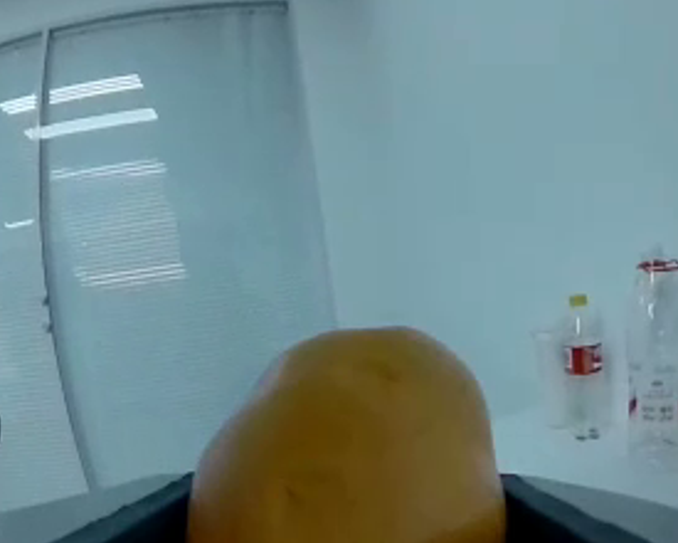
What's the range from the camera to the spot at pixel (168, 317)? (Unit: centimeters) 136.9 centimeters.
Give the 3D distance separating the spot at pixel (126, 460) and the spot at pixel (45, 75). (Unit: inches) The distance is about 66.3 inches.
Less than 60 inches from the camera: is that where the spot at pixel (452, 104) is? yes
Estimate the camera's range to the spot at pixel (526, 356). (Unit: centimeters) That's 73.8 centimeters.
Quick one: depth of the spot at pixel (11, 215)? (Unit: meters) 1.267 meters from the camera.
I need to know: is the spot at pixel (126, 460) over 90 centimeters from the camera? yes
